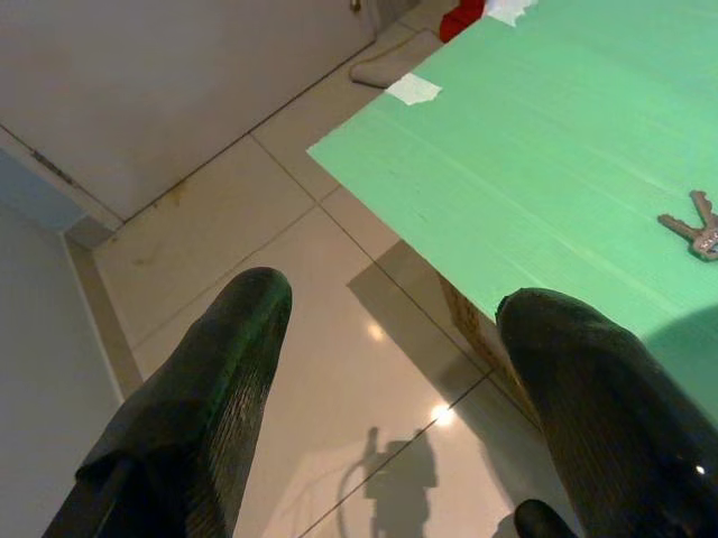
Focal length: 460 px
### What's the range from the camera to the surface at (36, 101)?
About 34.5 in

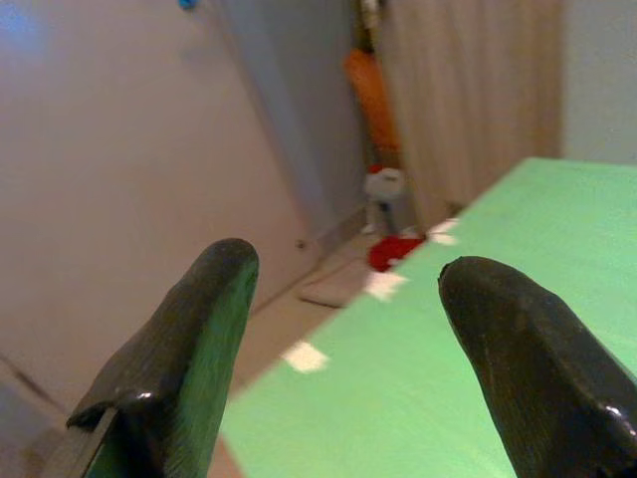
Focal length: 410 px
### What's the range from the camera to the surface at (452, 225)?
About 21.1 in

